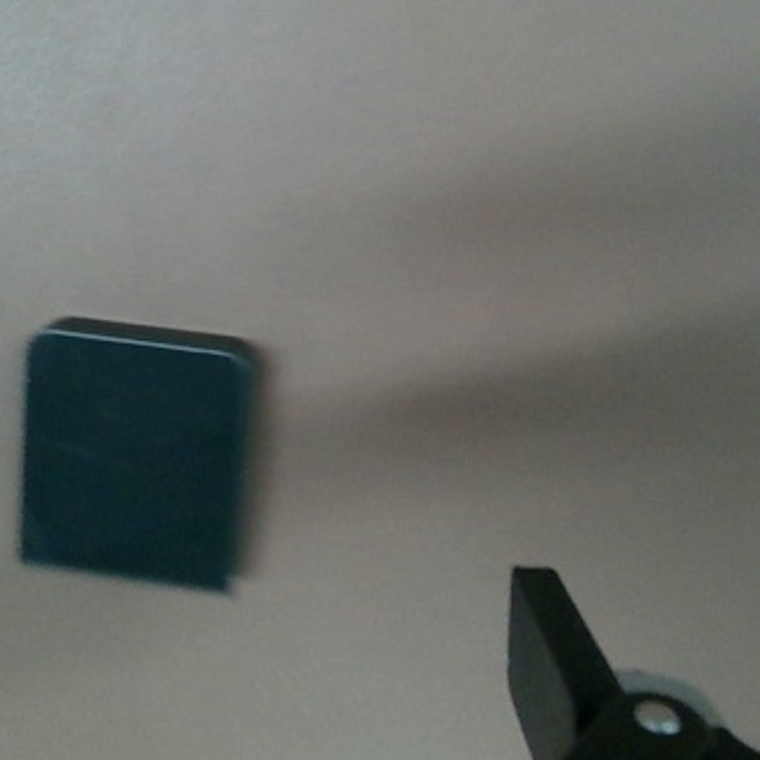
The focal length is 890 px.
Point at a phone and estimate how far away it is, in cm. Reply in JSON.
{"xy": [137, 452], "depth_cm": 27.9}
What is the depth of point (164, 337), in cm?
27.9
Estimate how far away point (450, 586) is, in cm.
29.4
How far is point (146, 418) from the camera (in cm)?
27.7
